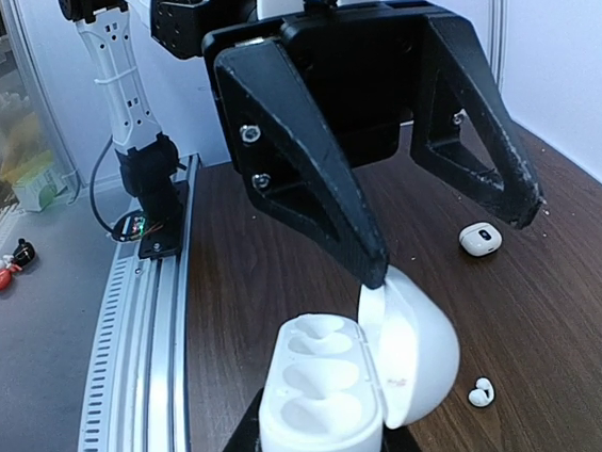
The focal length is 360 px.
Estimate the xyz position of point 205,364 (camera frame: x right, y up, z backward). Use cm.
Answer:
(-10.4, -14.9, -36.4)

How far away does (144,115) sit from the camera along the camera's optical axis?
1.467ft

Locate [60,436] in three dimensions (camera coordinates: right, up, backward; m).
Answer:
(-0.268, -0.234, -0.293)

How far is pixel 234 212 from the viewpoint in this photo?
571mm

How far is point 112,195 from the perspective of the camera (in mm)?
676

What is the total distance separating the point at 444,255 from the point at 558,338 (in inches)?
7.06

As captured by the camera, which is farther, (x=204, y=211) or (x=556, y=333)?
(x=204, y=211)

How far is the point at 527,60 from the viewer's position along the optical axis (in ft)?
2.04

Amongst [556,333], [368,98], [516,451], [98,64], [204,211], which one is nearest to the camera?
[368,98]

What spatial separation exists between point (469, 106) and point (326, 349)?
3.37 inches

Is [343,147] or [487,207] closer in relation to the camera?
[487,207]

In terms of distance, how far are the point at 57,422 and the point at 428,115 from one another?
461 millimetres

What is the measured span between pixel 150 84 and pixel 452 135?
669mm

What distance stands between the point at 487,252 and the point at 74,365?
53.8cm

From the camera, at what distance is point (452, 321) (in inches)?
14.10

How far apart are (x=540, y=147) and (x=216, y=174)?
646 mm

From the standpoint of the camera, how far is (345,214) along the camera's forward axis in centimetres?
8.4

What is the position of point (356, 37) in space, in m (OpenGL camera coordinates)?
(0.019, 0.065, -0.112)

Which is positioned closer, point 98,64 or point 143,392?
point 143,392

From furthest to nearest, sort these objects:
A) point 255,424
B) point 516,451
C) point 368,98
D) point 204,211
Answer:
1. point 204,211
2. point 516,451
3. point 368,98
4. point 255,424

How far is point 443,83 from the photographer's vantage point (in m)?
0.12

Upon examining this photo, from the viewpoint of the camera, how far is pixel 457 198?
514 mm

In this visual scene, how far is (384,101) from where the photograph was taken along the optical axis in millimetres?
136
